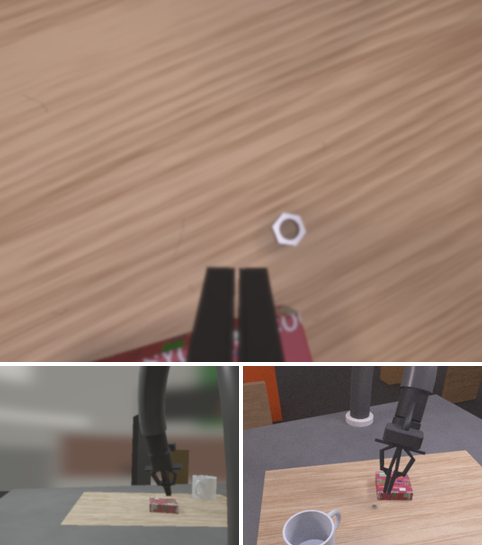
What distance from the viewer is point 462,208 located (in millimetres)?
175

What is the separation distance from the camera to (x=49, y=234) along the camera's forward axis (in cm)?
15.5

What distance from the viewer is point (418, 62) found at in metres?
0.181

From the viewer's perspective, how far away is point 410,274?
0.554 ft

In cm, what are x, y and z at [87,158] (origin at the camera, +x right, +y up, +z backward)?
(-5.0, 0.7, -15.9)

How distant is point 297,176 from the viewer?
0.552 ft

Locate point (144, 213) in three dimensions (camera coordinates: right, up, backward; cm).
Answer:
(-3.1, -1.0, -15.9)

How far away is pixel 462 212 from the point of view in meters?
0.175

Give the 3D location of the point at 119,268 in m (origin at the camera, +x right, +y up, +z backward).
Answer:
(-0.038, -0.028, -0.156)

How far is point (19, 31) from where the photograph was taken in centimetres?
16.2

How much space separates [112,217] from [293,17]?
3.77 inches

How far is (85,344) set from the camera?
0.152m

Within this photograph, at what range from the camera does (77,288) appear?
15.4 centimetres
